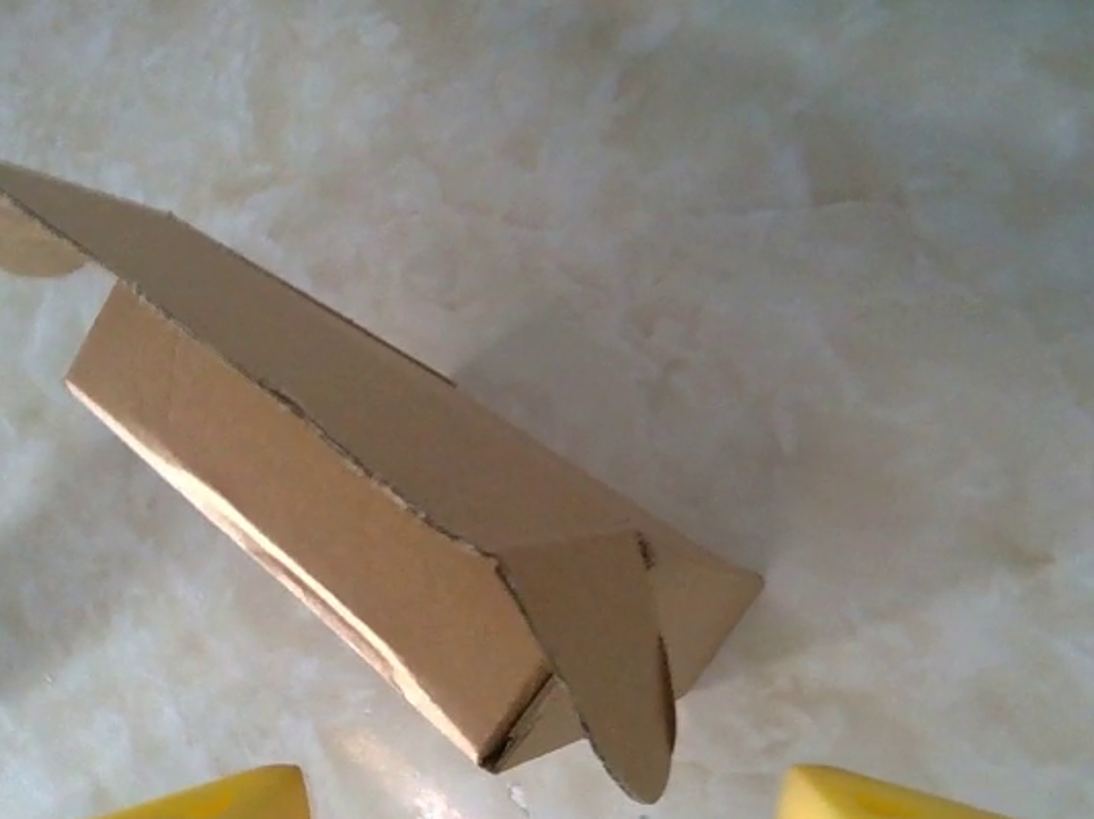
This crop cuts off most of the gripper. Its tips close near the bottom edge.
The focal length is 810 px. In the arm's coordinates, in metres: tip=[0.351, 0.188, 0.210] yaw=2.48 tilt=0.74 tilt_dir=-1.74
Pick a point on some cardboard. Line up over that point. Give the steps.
Cardboard: at (528, 606)
Where the gripper would land: (615, 775)
Error right in the picture ≈ -0.003 m
Error up in the picture ≈ 0.023 m
Picture right, in the arm's axes = (cos(yaw), sin(yaw)) = (cos(2.48), sin(2.48)) = (-0.789, 0.614)
Picture up, in the arm's axes = (-sin(yaw), cos(yaw)) = (-0.614, -0.789)
Move = error right × picture right + error up × picture up = -0.003 × (-0.789, 0.614) + 0.023 × (-0.614, -0.789) = (-0.012, -0.020) m
Goal = tip + move = (0.351, 0.188) + (-0.012, -0.020) = (0.339, 0.168) m
Length of the move = √((-0.012)² + (-0.020)²) = 0.023 m
Lined up before moving (within 0.02 m)? 0.023 ≥ 0.02, so no
